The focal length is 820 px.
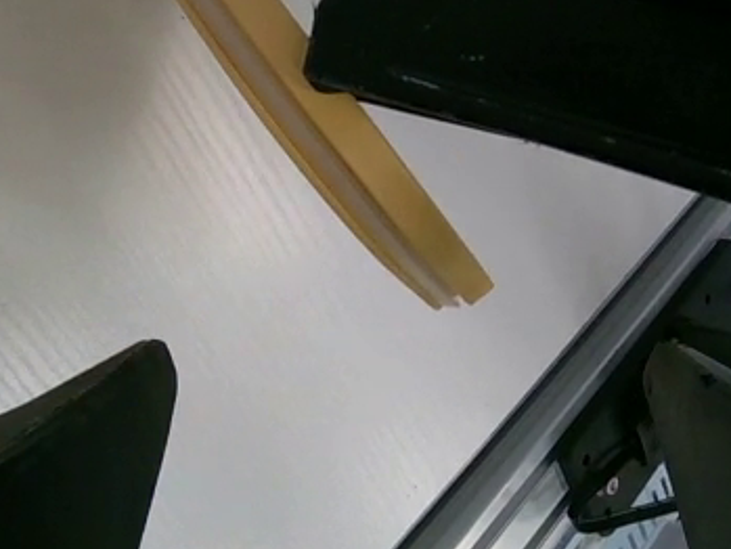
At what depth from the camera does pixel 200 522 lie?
0.289m

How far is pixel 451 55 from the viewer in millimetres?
113

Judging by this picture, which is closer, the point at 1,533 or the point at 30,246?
the point at 1,533

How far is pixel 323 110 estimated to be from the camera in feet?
0.399

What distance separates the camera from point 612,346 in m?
0.427

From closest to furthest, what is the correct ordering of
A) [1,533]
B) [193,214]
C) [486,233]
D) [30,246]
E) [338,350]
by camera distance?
[1,533] < [30,246] < [193,214] < [338,350] < [486,233]

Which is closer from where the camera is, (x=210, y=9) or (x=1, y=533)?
(x=1, y=533)

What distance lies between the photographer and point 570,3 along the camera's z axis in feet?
0.351

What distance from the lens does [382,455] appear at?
33.9 centimetres

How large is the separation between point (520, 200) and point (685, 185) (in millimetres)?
278

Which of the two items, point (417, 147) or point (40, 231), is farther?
point (417, 147)

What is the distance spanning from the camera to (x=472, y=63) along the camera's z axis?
112mm

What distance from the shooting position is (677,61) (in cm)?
10.4

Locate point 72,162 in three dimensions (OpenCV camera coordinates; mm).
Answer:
(-88, -34, 251)

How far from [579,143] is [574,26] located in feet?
0.052

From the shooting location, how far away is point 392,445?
34.3cm

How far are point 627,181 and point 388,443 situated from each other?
201 mm

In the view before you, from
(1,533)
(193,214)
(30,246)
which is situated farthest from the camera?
(193,214)

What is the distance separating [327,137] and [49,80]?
0.509 ft

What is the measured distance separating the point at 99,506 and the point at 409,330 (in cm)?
23.0

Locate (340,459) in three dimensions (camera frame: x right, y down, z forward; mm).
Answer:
(-9, 73, 325)

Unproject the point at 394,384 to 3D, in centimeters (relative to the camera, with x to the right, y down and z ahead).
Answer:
(1.3, 4.6, 34.1)

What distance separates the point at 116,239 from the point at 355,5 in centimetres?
16.7
